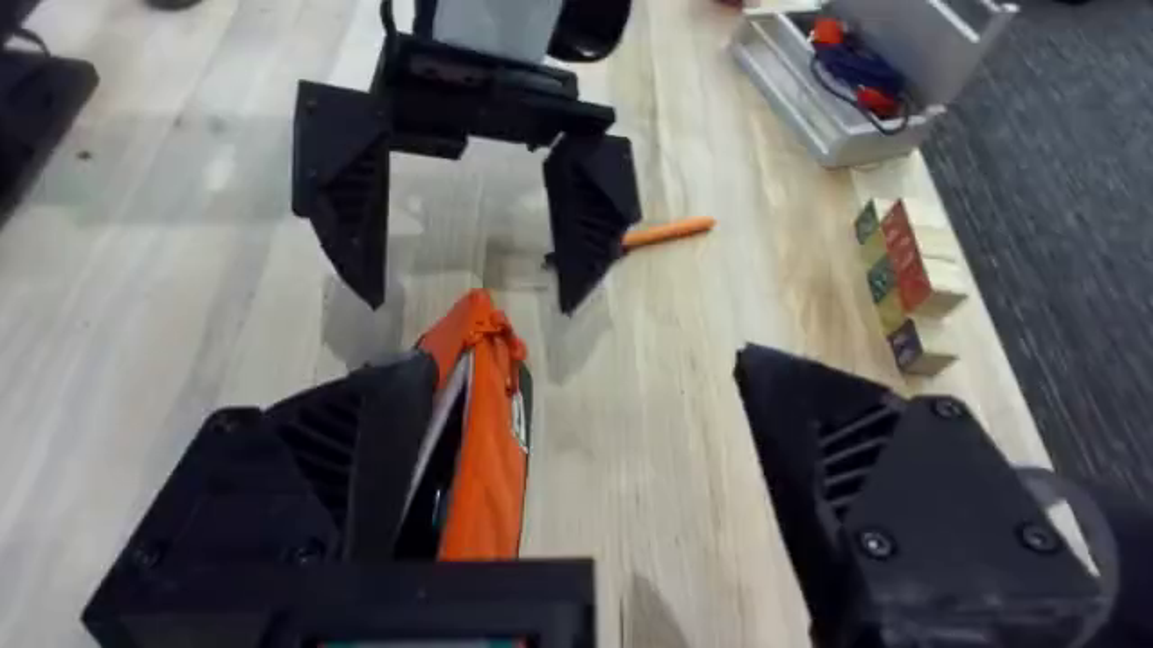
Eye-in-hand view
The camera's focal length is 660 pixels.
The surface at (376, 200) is 12 cm above the work surface.
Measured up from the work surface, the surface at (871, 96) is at 5 cm.
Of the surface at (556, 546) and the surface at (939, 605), the surface at (556, 546) is lower.
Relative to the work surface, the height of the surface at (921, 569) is 28 cm.
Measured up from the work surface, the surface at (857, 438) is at 27 cm.
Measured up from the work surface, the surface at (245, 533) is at 26 cm.
